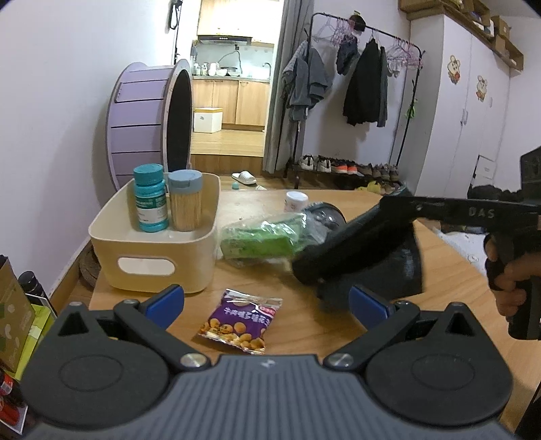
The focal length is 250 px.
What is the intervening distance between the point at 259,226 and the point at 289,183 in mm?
1803

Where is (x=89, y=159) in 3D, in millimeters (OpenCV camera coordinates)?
(-822, -307, 916)

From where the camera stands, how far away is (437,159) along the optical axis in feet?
5.75

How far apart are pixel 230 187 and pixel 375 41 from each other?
161.8cm

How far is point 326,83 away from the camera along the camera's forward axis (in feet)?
5.12

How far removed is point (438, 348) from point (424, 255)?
37.8cm

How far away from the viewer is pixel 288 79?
157.0cm

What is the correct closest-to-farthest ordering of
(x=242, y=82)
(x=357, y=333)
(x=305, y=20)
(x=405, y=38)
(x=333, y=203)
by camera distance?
1. (x=357, y=333)
2. (x=333, y=203)
3. (x=305, y=20)
4. (x=405, y=38)
5. (x=242, y=82)

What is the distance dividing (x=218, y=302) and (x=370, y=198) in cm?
45.8

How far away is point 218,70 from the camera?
9.894ft

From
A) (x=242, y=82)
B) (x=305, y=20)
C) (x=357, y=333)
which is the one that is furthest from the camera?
(x=242, y=82)

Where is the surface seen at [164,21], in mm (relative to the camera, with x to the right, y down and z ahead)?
(-848, -1687, 1416)

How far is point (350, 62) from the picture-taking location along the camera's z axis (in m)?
1.51

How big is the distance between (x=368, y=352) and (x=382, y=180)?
223.7 centimetres

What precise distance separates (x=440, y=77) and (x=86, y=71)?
2335 millimetres

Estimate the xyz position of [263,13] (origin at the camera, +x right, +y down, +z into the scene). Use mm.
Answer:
(-69, -3064, 2646)

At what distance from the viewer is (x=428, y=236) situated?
428 millimetres

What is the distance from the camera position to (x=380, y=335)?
0.07 m

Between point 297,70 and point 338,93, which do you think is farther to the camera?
point 338,93

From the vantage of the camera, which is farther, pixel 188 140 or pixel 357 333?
pixel 188 140

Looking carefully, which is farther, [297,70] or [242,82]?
[242,82]

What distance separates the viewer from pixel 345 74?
1.74 metres

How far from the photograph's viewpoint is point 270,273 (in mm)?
297
